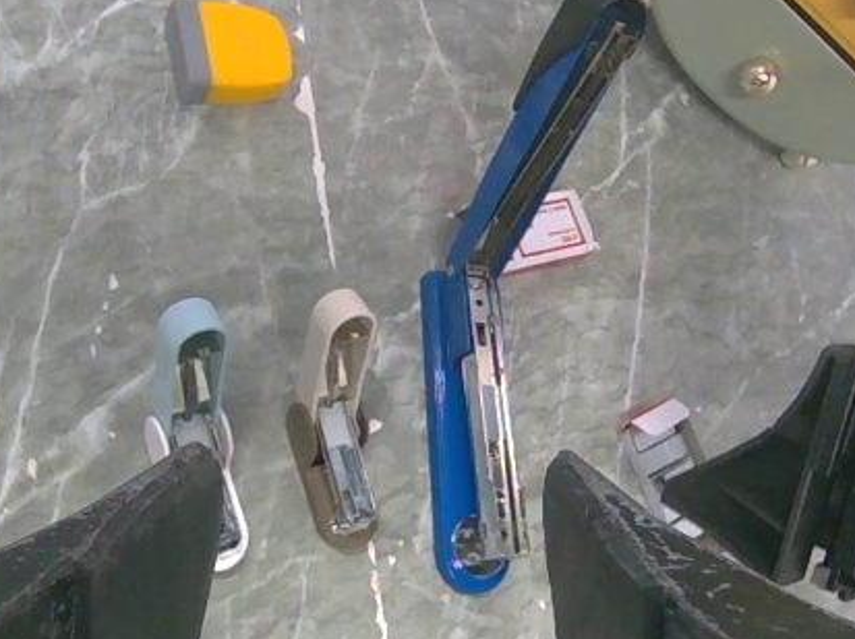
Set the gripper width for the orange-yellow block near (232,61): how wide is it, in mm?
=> Something like 56 millimeters.
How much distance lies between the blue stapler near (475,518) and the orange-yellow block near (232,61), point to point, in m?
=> Straight line: 0.233 meters.
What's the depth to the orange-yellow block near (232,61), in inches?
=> Around 15.7 inches.
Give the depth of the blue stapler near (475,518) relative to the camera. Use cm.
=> Close to 40.6 centimeters.
